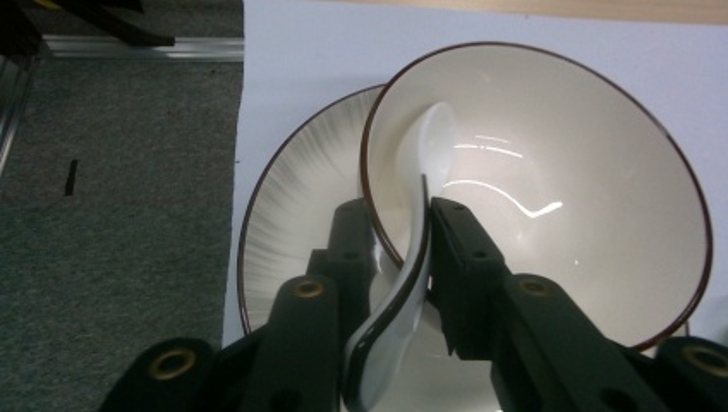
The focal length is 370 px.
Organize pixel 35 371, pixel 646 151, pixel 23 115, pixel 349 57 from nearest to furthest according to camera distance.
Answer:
pixel 646 151 < pixel 349 57 < pixel 35 371 < pixel 23 115

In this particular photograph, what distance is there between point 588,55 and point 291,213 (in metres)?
0.24

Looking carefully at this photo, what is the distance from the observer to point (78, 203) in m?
0.88

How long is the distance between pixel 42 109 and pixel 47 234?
0.37m

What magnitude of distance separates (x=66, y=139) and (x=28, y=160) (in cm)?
9.3

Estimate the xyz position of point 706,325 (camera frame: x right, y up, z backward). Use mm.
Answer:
(169, -59, -183)

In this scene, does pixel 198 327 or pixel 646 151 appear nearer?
pixel 646 151

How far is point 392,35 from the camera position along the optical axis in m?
0.24

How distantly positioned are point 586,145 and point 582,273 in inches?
2.17

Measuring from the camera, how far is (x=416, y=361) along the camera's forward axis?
153 mm

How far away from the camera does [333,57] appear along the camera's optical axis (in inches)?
9.11

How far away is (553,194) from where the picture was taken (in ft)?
0.56

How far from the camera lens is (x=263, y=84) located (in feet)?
0.71

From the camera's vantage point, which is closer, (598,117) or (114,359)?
(598,117)

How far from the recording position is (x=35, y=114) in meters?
0.96

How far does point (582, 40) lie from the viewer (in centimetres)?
26.6

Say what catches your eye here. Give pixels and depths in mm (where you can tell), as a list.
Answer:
- cream bowl (558, 172)
- striped plate (292, 198): 165 mm
- white spoon (430, 146)

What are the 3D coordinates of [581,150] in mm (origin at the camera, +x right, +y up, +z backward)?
(92, 24, -157)
